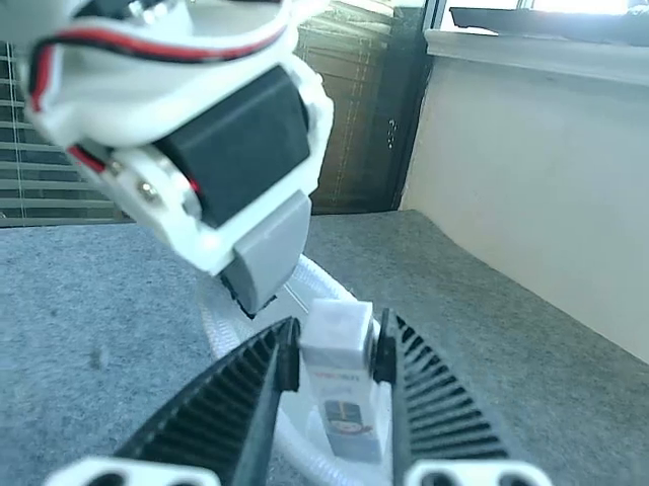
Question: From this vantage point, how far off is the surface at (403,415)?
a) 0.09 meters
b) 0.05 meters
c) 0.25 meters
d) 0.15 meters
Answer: a)

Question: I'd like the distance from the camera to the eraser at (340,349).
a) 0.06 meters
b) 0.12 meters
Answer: b)

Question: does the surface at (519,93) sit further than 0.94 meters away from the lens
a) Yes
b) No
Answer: b)

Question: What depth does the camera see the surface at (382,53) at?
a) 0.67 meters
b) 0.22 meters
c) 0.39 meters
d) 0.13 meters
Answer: a)

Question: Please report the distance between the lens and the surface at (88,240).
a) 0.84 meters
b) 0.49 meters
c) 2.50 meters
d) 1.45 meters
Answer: b)

